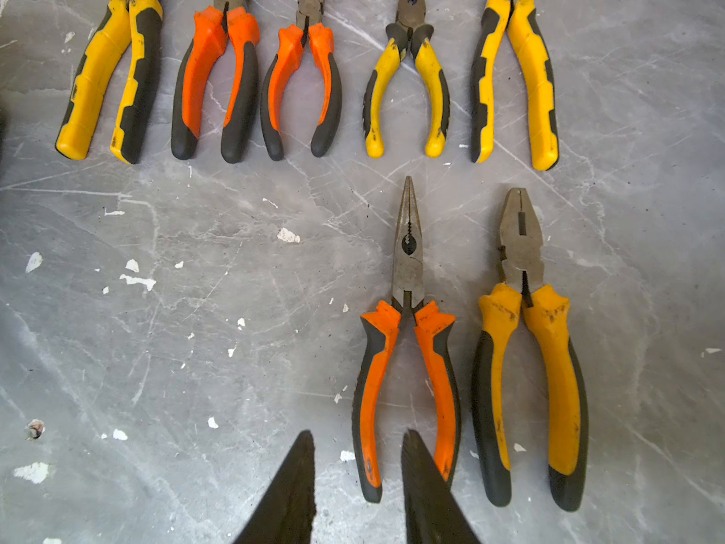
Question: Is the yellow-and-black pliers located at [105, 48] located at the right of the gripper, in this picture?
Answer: nope

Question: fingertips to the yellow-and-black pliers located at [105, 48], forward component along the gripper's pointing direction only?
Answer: Roughly 7.8 in.

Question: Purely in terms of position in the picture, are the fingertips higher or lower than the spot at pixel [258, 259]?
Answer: Lower.

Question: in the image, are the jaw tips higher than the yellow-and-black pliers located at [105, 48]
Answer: Nope.

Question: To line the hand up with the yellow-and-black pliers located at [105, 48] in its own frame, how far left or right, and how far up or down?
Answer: 7.1 in left and 4.9 in up.

